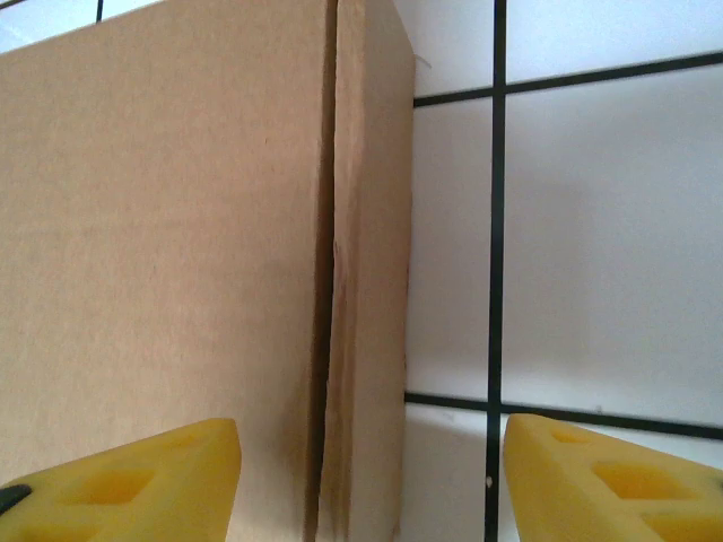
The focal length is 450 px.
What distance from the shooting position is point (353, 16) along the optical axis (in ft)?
0.37

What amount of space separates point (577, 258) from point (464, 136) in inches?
2.08

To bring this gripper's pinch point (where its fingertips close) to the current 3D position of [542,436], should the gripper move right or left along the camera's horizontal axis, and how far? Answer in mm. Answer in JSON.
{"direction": "right", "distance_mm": 30}

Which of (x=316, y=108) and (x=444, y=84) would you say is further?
(x=444, y=84)

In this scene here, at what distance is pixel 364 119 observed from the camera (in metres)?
0.11

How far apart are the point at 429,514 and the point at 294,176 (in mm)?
110

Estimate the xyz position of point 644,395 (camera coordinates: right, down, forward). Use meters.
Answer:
(0.077, 0.033, 0.120)

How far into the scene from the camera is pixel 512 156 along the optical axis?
0.457ft

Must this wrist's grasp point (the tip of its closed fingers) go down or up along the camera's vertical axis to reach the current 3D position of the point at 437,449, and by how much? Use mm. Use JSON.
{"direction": "down", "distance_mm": 21}

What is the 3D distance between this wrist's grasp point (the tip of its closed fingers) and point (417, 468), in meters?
0.06

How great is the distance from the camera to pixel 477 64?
147 mm

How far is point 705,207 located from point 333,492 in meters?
0.12

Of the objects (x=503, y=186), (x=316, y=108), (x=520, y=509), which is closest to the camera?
(x=520, y=509)

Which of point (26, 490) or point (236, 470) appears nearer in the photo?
point (26, 490)

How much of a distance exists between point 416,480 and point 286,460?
5.5 centimetres

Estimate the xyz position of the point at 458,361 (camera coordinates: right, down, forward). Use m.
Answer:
(0.030, 0.027, 0.140)

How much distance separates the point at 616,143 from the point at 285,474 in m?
0.13

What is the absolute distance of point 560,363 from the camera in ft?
0.42

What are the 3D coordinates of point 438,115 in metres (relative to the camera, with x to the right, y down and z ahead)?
(0.026, -0.054, 0.150)

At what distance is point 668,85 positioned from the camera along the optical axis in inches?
4.90

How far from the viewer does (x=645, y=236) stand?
0.12 meters

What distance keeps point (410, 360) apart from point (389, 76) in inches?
3.47

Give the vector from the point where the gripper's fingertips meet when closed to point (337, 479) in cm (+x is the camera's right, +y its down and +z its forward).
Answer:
(-0.8, 1.3, 1.1)

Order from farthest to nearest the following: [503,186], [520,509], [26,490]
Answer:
1. [503,186]
2. [520,509]
3. [26,490]

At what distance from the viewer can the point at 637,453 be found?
0.07 metres

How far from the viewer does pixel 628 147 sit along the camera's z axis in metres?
0.13

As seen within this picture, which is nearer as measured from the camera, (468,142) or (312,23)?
(312,23)
